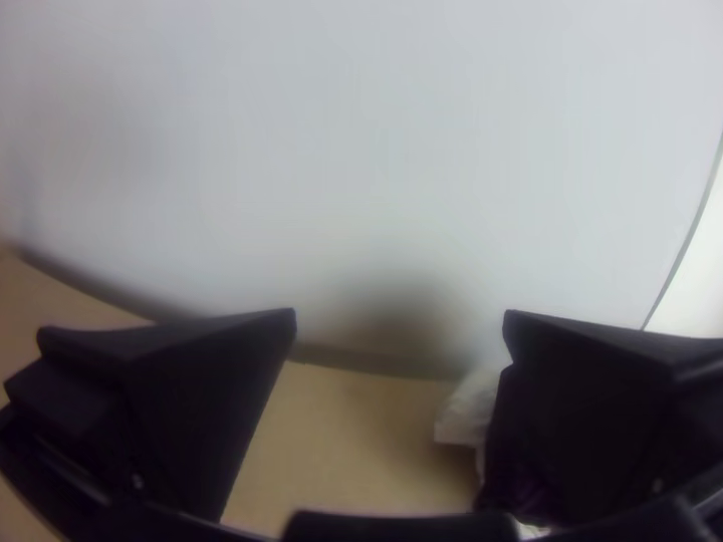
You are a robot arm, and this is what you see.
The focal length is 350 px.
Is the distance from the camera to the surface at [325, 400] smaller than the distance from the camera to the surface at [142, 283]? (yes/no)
Yes.
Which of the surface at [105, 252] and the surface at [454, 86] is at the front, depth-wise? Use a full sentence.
From the camera's viewpoint, the closer of the surface at [105, 252] and the surface at [454, 86] is the surface at [454, 86].
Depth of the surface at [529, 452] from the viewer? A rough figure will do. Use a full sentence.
The camera's distance to the surface at [529, 452] comes out to 25 centimetres.
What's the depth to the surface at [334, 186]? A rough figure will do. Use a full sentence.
From the lens, the surface at [334, 186] is about 48 centimetres away.
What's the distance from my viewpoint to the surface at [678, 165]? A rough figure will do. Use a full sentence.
From the viewpoint of this photo, the surface at [678, 165] is 39 centimetres away.
